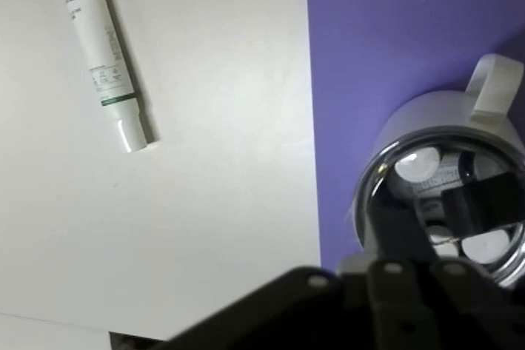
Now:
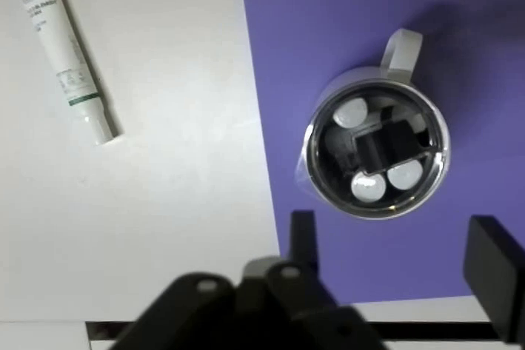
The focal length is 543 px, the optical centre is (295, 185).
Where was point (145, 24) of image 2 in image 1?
[191, 20]
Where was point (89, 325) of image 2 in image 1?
[113, 335]
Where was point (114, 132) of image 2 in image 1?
[149, 139]
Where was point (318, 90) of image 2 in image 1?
[387, 114]
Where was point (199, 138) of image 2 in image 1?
[243, 153]
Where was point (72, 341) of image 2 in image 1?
[94, 349]
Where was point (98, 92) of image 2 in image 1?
[134, 93]
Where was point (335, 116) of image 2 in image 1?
[398, 165]
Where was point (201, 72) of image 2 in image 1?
[250, 79]
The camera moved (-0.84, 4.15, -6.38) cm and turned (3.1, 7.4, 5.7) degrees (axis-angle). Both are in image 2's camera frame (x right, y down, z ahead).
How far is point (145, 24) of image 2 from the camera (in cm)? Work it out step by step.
In image 1: (191, 20)
Lens distortion: small
With the camera's turn undone = (191, 20) rotated by (-3.1, -7.4, -5.7) degrees = (103, 61)
Shift in x = 103 - 145 = -42 px
Pixels from centre = 103 - 295 = -192 px
Depth = (focal length × move right - pixels from centre × move ahead) / shift = (543 × (-0.84) - (-192) × (-6.38)) / (-42) = (-456.12 - 1224.96) / (-42) = -1681.08 / (-42) = 40.0 cm
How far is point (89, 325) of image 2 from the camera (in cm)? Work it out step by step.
In image 1: (113, 335)
Lens distortion: small
With the camera's turn undone = (113, 335) rotated by (-3.1, -7.4, -5.7) degrees = (46, 398)
Shift in y = 398 - 325 = 73 px
Pixels from centre = 398 - 185 = 213 px
Depth = (focal length × move down - pixels from centre × move ahead) / shift = (543 × 4.15 - 213 × (-6.38)) / 73 = (2253.45 - (-1358.94)) / 73 = 3612.39 / 73 = 49.5 cm
